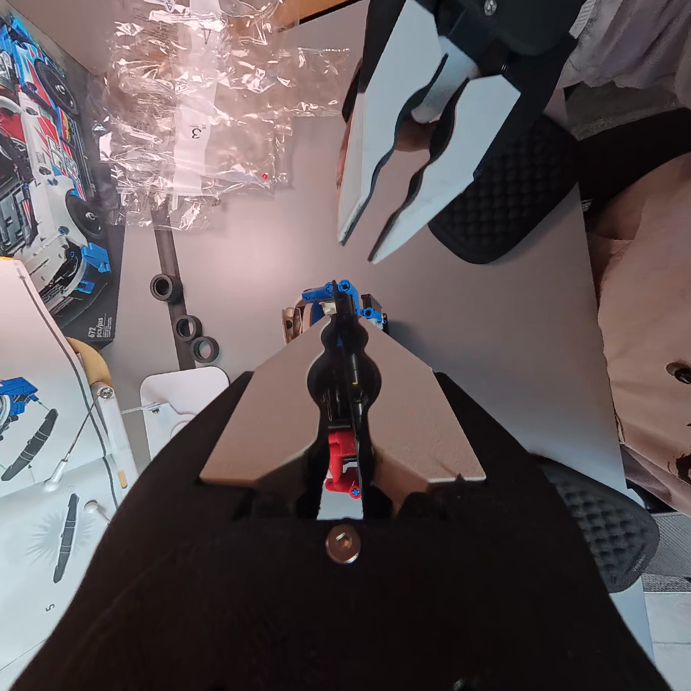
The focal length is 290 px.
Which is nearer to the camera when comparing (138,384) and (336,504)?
(336,504)

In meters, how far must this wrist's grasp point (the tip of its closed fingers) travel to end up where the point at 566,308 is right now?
0.36

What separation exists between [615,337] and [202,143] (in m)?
0.59

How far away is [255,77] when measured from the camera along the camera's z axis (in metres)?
0.39

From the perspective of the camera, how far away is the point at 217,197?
445 millimetres

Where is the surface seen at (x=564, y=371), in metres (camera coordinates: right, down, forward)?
(0.283, 0.033, 0.375)

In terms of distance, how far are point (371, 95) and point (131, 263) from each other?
51.8cm

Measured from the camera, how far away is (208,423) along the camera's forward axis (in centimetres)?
7.8

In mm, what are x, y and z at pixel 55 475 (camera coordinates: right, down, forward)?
(-265, 119, 265)

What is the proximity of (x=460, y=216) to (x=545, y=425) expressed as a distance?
0.29 m

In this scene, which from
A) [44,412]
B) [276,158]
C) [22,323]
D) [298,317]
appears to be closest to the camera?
[298,317]

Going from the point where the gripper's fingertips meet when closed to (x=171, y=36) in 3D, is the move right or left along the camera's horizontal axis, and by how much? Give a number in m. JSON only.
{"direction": "left", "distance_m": 0.226}

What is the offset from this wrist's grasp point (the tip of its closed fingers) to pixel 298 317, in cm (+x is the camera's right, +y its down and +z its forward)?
(-2.7, -0.1, 1.2)

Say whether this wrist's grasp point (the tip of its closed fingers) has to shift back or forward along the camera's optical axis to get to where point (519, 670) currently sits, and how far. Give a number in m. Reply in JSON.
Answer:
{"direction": "back", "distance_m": 0.115}

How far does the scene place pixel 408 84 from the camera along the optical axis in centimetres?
13.1

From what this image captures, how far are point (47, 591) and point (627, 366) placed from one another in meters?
0.62

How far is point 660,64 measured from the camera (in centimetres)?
24.8

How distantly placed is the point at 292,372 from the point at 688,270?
37.6 cm

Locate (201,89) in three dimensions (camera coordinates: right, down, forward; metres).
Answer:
(-0.192, -0.341, 0.386)

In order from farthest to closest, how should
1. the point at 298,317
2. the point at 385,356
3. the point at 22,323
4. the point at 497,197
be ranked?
the point at 497,197 > the point at 22,323 > the point at 298,317 > the point at 385,356

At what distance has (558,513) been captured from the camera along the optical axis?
0.06 metres

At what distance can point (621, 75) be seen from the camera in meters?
0.27

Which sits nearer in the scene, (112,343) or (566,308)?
(566,308)

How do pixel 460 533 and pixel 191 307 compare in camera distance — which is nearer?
pixel 460 533

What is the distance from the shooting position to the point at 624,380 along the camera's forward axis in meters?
0.34

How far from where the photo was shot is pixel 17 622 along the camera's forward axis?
0.774 ft

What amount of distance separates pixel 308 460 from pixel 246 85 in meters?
0.52
